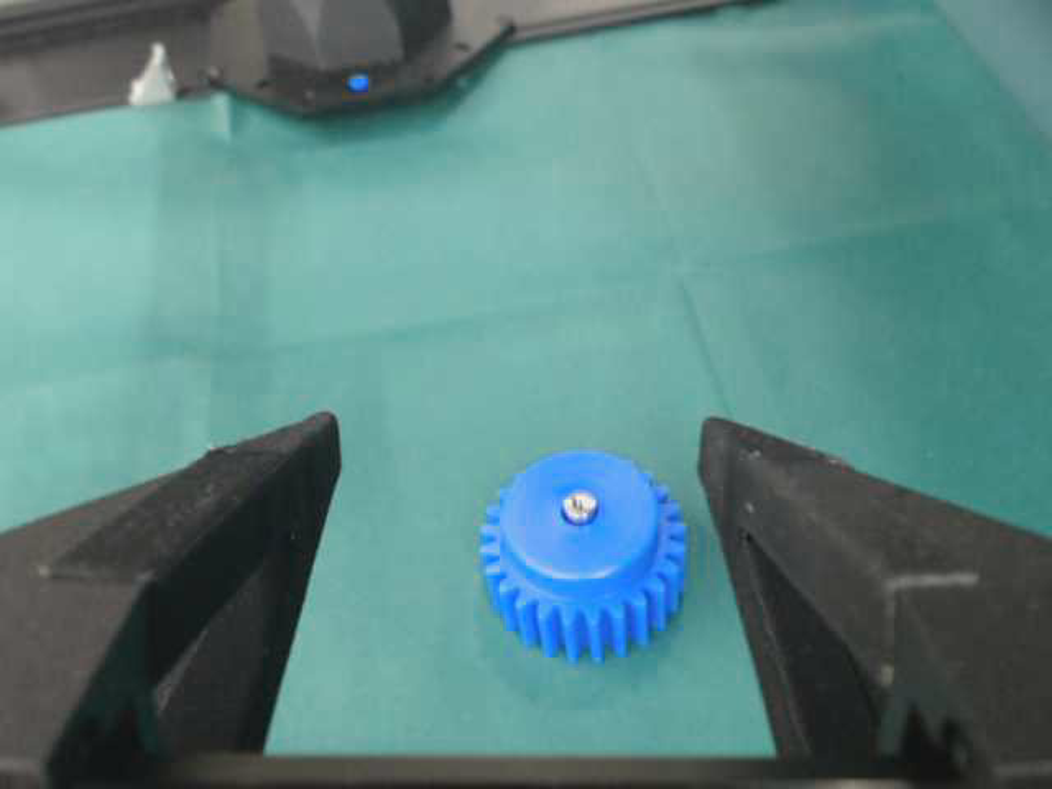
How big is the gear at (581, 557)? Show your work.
Physical size ≈ 7.6 cm
Edge pixels: (482, 557), (684, 557)
Size in pixels = 684 - 482 = 202 px
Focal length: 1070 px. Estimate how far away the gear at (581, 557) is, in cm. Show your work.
Depth = focal length × physical size / size in pixels = 1070 × 7.6 / 202 = 40.3 cm
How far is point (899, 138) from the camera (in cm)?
59.5
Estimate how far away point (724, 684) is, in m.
0.396
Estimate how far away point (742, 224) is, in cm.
56.3
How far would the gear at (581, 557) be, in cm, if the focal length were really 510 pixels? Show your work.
Depth = focal length × physical size / size in pixels = 510 × 7.6 / 202 = 19.2 cm
